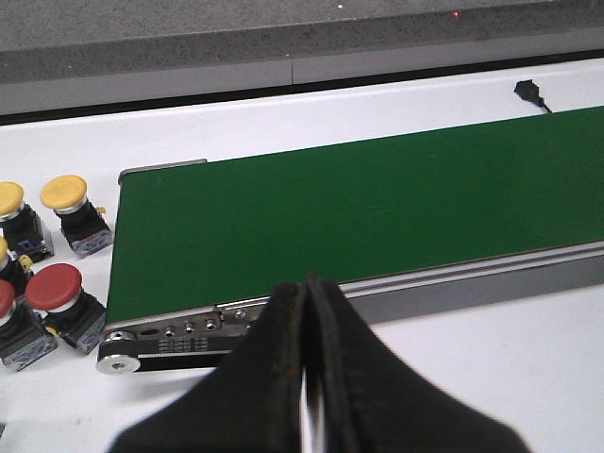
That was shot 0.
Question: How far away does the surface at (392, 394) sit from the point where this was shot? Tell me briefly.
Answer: I'd say 65 mm.

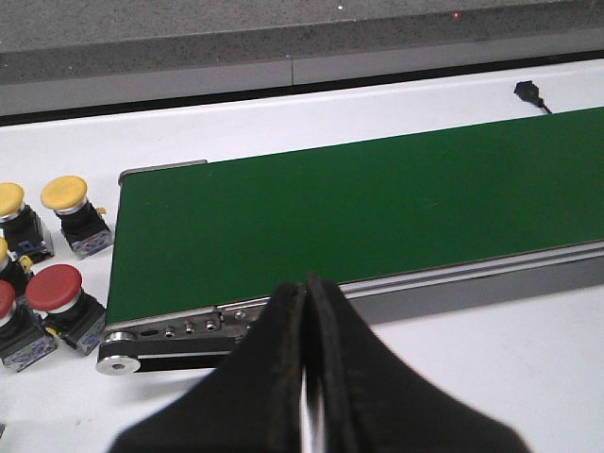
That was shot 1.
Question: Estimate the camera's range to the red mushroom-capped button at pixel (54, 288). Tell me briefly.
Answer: I'd estimate 336 mm.

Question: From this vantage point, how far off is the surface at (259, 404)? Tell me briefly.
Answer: Approximately 62 mm.

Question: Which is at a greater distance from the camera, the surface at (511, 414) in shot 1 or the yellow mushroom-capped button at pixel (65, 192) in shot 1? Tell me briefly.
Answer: the yellow mushroom-capped button at pixel (65, 192) in shot 1

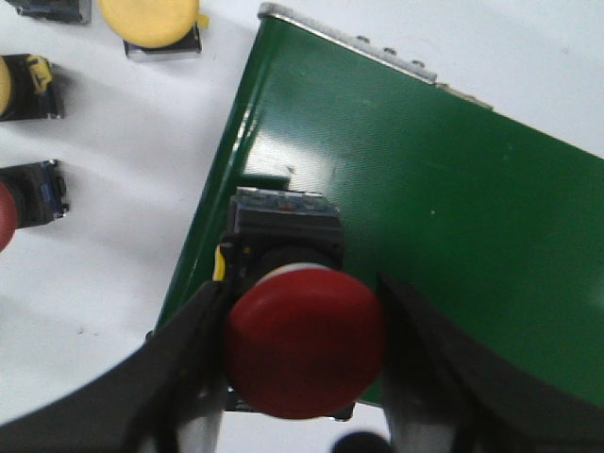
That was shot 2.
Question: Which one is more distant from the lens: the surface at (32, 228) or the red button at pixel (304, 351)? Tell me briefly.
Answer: The more distant is the surface at (32, 228).

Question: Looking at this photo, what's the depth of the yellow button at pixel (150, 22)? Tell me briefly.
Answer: It's 179 mm away.

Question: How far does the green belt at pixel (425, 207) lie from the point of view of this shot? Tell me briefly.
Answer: Depth: 218 mm.

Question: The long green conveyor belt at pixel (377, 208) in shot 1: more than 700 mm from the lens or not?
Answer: Nope.

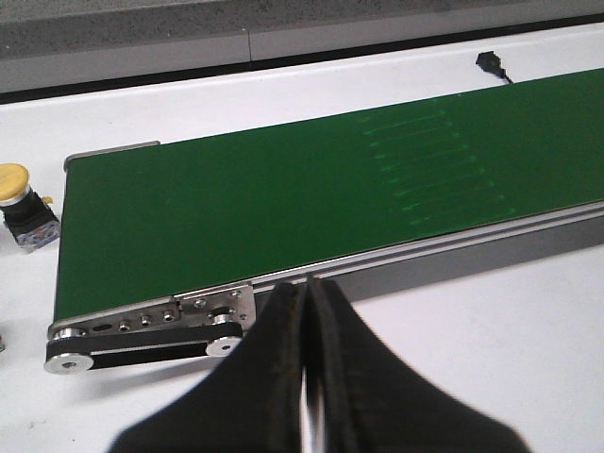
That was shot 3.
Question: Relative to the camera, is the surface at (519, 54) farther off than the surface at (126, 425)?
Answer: Yep.

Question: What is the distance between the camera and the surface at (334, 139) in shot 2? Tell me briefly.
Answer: 204 mm.

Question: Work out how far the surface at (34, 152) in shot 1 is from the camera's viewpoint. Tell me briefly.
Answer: I'd say 544 mm.

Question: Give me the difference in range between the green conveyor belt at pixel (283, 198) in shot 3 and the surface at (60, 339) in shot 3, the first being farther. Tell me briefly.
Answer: The gap is 77 mm.

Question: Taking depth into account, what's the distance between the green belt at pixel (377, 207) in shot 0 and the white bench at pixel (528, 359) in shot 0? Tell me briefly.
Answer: approx 169 mm

